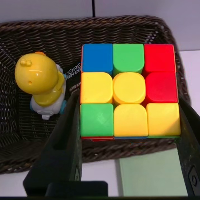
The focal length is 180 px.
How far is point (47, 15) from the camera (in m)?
0.25
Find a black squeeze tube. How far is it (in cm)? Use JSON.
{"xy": [74, 76], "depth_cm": 29.5}
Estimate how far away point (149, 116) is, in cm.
10.7
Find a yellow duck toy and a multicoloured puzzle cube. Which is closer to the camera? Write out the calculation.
Yellow duck toy: pixel (41, 80), depth ≈ 21.2 cm
Multicoloured puzzle cube: pixel (129, 90), depth ≈ 10.9 cm
Depths: 10.9 < 21.2
Closer: multicoloured puzzle cube
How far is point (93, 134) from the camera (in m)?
0.10
